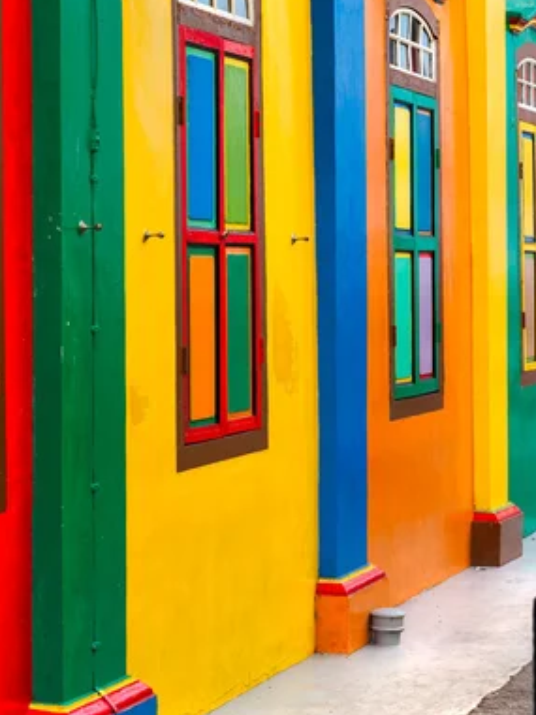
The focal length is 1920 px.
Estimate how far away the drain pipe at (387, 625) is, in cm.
946.9
